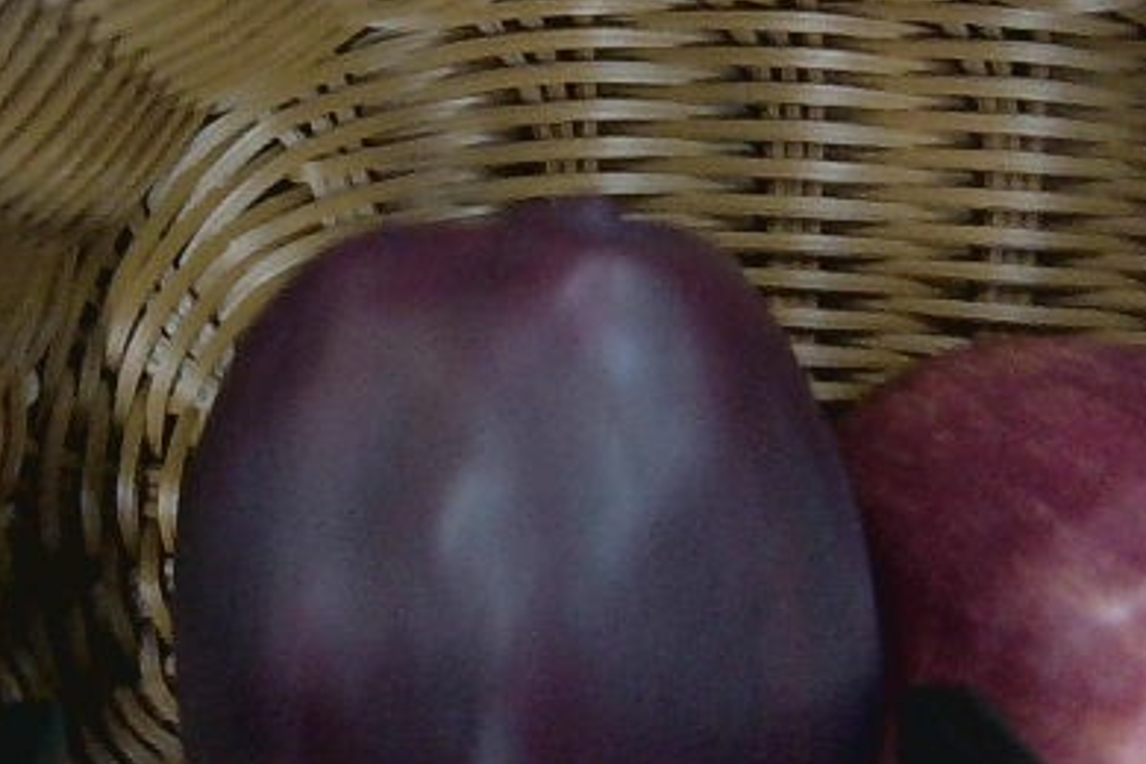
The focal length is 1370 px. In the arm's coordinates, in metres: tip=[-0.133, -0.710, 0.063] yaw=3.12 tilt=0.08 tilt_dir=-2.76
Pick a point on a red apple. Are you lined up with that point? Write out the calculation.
Red apple: at (1103, 586)
Spot straight below the gripper: (473, 724)
Offset right in the image ~ 0.066 m
Offset up in the image ~ 0.019 m
Image right, in the arm's axes = (cos(yaw), sin(yaw)) = (cos(3.12), sin(3.12)) = (-1.000, 0.022)
Image up, in the arm's axes = (-sin(yaw), cos(yaw)) = (-0.022, -1.000)
Move = offset right * image right + offset up * image up = 0.066 * (-1.000, 0.022) + 0.019 * (-0.022, -1.000) = (-0.066, -0.018) m
Goal = tip + move = (-0.133, -0.710) + (-0.066, -0.018) = (-0.199, -0.728) m
Distance to move = sqrt((-0.066)**2 + (-0.018)**2) = 0.068 m
Lined up (within 0.02 m)? 0.068 >= 0.02, so no
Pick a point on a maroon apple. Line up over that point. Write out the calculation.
Maroon apple: at (530, 556)
Spot straight below the gripper: (473, 724)
Offset right in the image ~ 0.002 m
Offset up in the image ~ 0.027 m
Image right, in the arm's axes = (cos(yaw), sin(yaw)) = (cos(3.12), sin(3.12)) = (-1.000, 0.022)
Image up, in the arm's axes = (-sin(yaw), cos(yaw)) = (-0.022, -1.000)
Move = offset right * image right + offset up * image up = 0.002 * (-1.000, 0.022) + 0.027 * (-0.022, -1.000) = (-0.003, -0.027) m
Goal = tip + move = (-0.133, -0.710) + (-0.003, -0.027) = (-0.136, -0.737) m
Distance to move = sqrt((-0.003)**2 + (-0.027)**2) = 0.027 m
Lined up already (within 0.02 m)? 0.027 >= 0.02, so no
